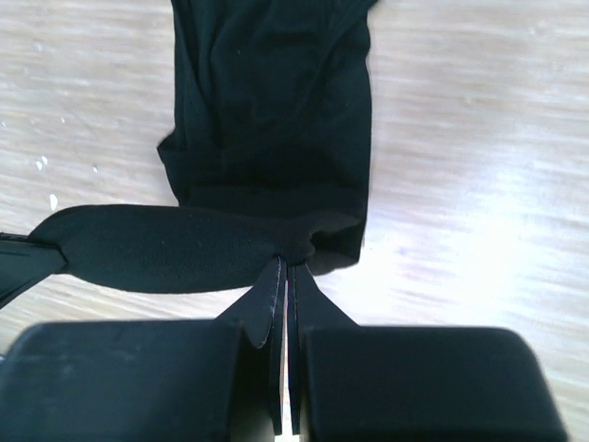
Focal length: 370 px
Query: Depth of pixel (416,215) from the viewer?
Result: about 30.1 centimeters
Query: Depth to pixel (64,292), please.
Result: about 42.7 centimeters
Query: Which one is less deep in the scene, pixel (280,299) or pixel (463,147)?
Result: pixel (280,299)
Query: How far off is pixel (219,239) from whoever took this picture?
Result: about 16.5 centimeters
Query: How far is pixel (254,159) from where the picture was taken?
Result: about 32.0 centimeters
